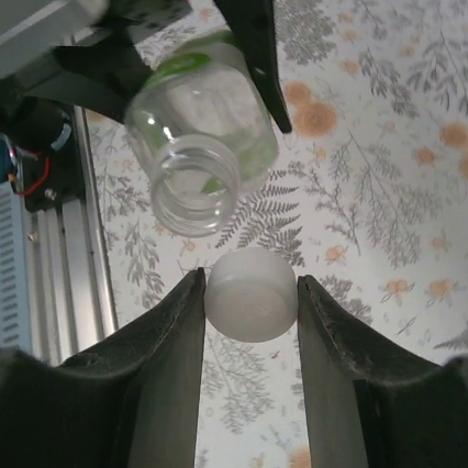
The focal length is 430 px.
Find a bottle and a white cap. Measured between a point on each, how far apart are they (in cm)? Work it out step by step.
Bottle: at (203, 138), depth ≈ 14.9 cm
White cap: at (252, 290), depth ≈ 13.9 cm
Offset across the image ≈ 5.4 cm
Depth offset = 14.9 - 13.9 = 1.0 cm
Total distance = √(offset across the image² + depth offset²) = √(5.4² + 1.0²) = 5.5 cm
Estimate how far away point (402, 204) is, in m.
0.407
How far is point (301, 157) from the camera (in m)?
0.449
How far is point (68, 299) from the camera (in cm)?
44.1
